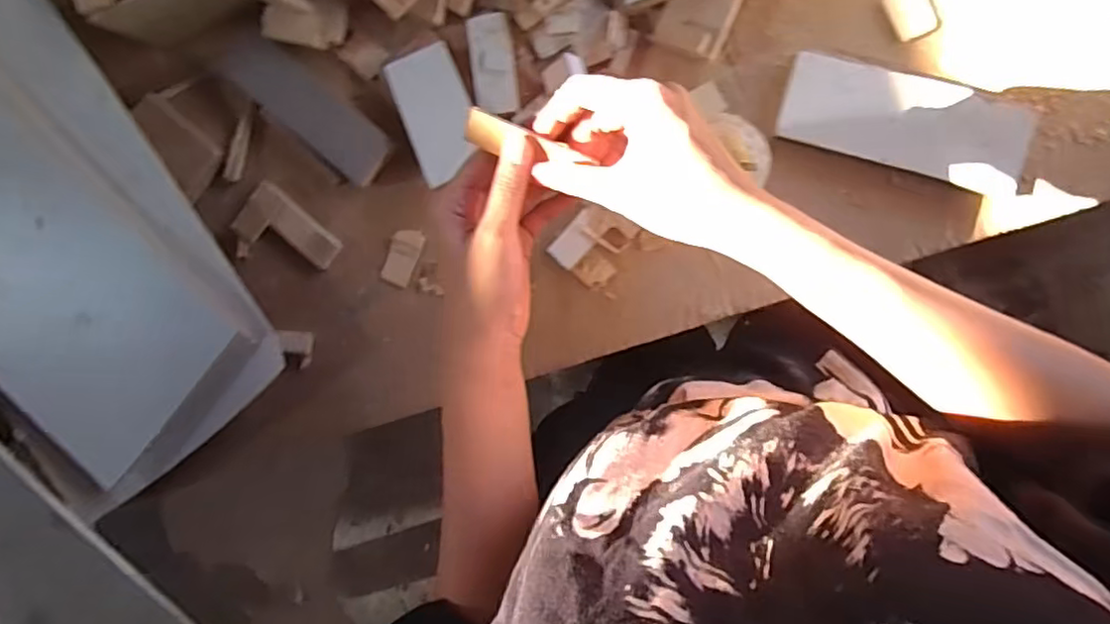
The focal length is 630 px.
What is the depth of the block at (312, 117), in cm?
53.6
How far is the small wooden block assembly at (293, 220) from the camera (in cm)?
56.1
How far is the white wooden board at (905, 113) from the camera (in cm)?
50.4
